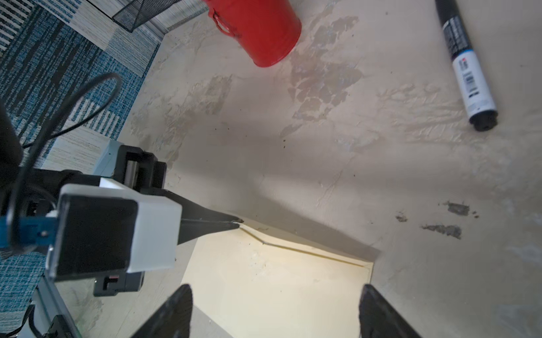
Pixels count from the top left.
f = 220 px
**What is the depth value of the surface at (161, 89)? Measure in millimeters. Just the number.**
588

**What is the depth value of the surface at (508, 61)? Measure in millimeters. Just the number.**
182

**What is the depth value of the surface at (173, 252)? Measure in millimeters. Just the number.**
120

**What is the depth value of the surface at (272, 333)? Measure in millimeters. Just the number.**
212

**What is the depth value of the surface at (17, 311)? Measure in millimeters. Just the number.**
583

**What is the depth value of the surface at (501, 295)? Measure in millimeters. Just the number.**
139

